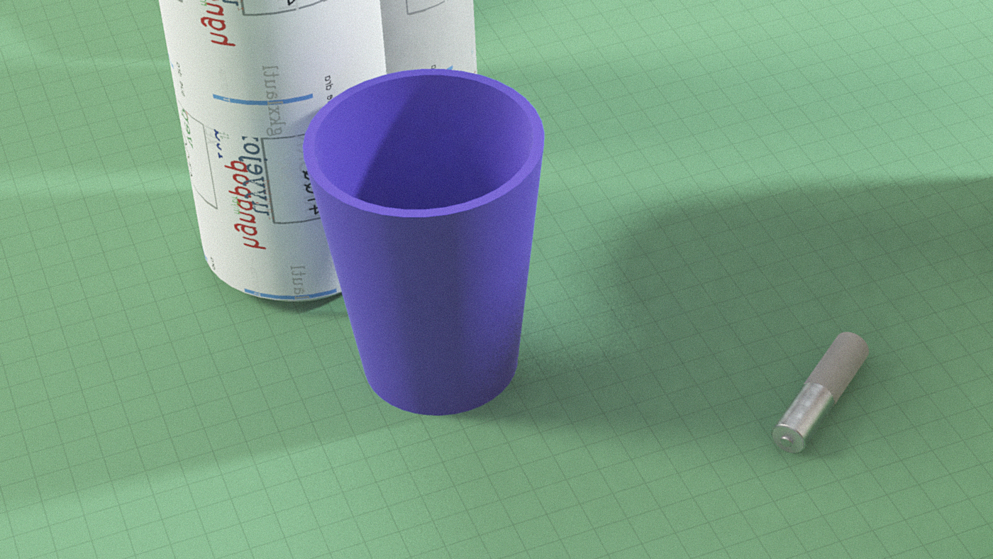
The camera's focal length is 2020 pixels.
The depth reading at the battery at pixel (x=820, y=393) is 57 centimeters.
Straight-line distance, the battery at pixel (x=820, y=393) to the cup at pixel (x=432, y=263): 12 centimeters.
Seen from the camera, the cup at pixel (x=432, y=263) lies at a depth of 54 centimeters.
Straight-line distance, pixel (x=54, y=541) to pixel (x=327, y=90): 15 centimeters.
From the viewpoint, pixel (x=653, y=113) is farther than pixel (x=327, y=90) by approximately 12 centimeters.
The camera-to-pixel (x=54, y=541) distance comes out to 55 centimeters.
